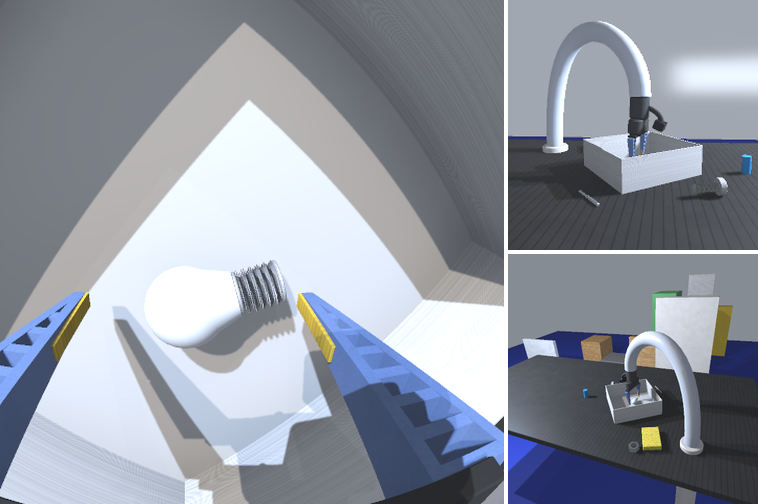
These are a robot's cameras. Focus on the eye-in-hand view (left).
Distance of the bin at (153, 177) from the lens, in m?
Its depth is about 0.111 m.

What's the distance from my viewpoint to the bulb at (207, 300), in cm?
Roughly 10.5 cm.

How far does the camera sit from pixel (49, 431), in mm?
140 mm, roughly.

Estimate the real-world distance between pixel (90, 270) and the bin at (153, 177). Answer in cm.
I get 4.7 cm.

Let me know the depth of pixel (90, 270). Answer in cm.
11.9 cm, roughly.

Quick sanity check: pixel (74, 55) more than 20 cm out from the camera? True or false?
False.

